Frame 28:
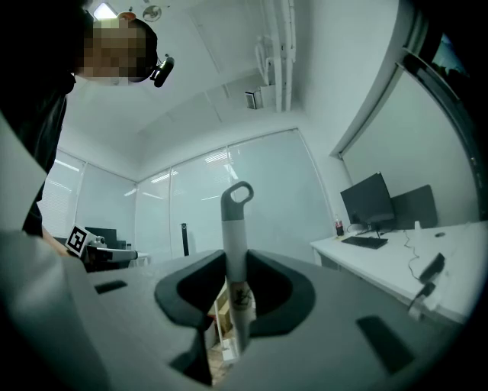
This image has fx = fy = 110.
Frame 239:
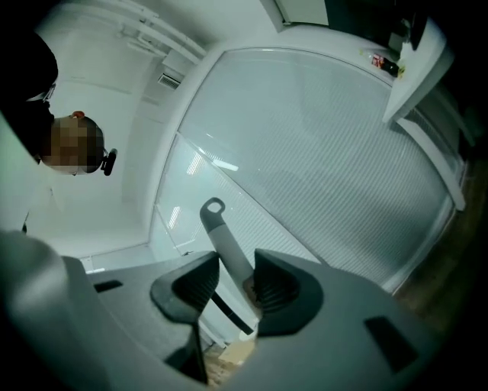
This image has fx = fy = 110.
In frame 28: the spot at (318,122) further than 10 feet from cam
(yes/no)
no
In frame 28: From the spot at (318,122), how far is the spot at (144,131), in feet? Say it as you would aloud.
twelve feet
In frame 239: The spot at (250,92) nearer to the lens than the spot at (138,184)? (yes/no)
yes
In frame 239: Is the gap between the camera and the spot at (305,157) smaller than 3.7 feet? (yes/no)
yes
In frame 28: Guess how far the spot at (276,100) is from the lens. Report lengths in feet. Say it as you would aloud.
five feet
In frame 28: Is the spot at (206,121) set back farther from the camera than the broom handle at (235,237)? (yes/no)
yes
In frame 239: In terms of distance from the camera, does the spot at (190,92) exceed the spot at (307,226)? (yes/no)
yes
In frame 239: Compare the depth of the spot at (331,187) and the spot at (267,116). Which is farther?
the spot at (267,116)
